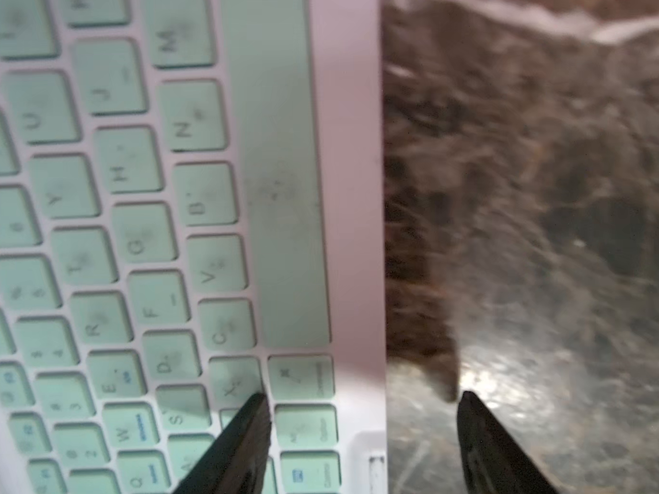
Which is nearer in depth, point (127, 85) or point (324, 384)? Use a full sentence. Between point (127, 85) and point (324, 384), the one more in the foreground is point (127, 85).
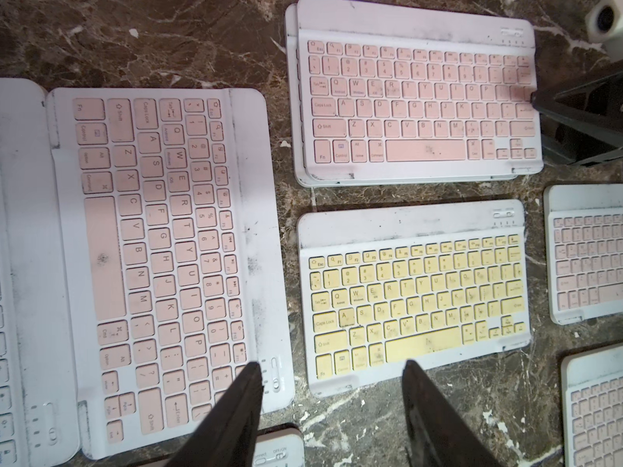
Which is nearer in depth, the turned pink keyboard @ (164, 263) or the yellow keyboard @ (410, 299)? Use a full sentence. Between the turned pink keyboard @ (164, 263) and the yellow keyboard @ (410, 299), the one more in the foreground is the turned pink keyboard.
